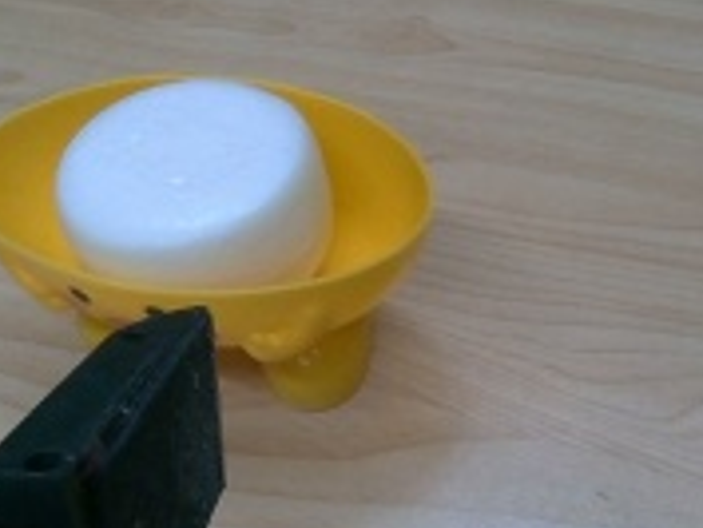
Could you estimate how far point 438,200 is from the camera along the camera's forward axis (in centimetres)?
28.2

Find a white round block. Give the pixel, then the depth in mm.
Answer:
(192, 180), 208 mm

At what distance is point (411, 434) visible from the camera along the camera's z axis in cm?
22.4

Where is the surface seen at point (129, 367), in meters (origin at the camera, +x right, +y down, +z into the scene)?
(-0.021, 0.010, 0.085)

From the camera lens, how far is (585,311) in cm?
24.2

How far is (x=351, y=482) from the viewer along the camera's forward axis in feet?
0.711

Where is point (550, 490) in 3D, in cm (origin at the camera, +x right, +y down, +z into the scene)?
(4.9, 5.6, 20.6)

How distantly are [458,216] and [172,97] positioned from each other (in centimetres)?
9.6

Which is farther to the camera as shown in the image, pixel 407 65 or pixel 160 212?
pixel 407 65

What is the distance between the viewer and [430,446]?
220mm

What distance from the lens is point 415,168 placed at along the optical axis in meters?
0.212

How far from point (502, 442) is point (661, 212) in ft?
0.319

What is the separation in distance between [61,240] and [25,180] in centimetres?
2.1

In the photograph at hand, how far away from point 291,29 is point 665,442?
23.2 centimetres

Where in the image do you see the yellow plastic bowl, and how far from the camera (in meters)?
[375,216], 0.225 meters

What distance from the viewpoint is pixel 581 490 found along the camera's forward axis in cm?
20.5

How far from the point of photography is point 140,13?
387 millimetres

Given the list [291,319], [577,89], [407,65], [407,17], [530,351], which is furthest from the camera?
[407,17]

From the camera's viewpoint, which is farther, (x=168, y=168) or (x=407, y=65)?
(x=407, y=65)
